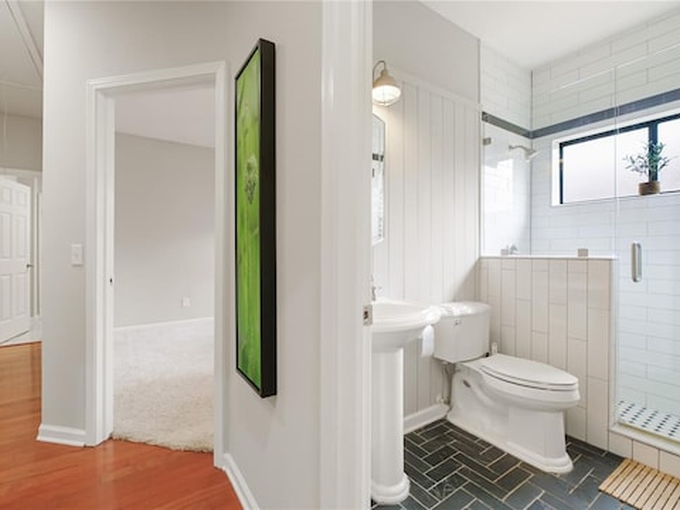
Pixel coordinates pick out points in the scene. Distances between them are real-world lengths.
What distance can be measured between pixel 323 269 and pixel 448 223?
1735 millimetres

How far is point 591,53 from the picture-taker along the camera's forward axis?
2794 mm

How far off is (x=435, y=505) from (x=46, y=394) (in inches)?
85.3

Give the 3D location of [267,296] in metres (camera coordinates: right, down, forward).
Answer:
(-0.26, 0.15, 1.21)

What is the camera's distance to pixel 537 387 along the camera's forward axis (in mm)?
1866

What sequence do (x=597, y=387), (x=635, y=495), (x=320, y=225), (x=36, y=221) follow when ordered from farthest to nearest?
(x=36, y=221) > (x=597, y=387) > (x=635, y=495) > (x=320, y=225)

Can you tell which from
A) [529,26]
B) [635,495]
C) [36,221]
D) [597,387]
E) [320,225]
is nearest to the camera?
[320,225]

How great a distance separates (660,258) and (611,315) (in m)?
0.81

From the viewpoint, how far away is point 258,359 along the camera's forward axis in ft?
4.13

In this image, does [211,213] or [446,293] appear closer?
[446,293]

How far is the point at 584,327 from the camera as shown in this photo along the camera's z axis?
7.11ft

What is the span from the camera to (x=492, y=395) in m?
2.12

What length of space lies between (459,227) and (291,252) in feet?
5.80

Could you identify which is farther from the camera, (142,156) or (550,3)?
(142,156)

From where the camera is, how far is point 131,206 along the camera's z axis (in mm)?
4360

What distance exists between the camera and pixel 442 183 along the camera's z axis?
8.05 feet

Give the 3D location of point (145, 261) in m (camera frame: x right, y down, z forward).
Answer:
(-2.60, 0.09, 4.47)

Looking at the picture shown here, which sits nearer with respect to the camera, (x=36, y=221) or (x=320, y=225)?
(x=320, y=225)

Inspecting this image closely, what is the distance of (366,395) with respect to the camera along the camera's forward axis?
1.02 m

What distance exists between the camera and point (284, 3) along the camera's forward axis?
1.19 m

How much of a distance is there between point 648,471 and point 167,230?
16.7 ft

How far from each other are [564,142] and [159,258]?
4704 mm

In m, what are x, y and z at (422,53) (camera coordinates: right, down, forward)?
(0.55, -1.35, 2.33)
